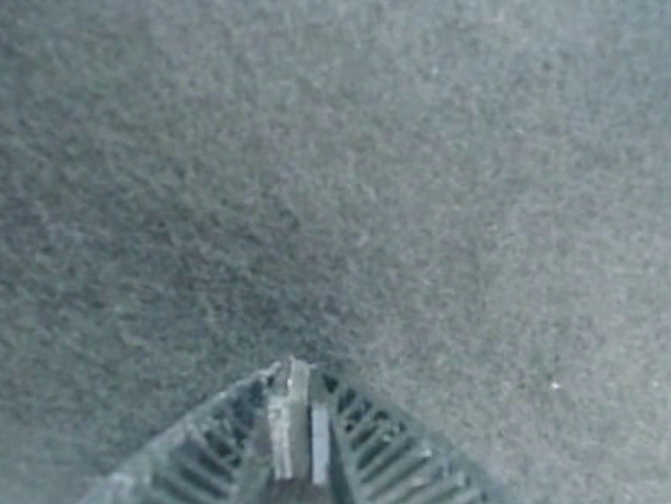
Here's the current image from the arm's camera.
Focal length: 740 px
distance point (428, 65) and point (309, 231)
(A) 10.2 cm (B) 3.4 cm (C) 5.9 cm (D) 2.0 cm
(B)
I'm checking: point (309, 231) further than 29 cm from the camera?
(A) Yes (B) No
(B)
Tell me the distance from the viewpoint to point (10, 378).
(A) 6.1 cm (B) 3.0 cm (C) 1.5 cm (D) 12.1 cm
(D)
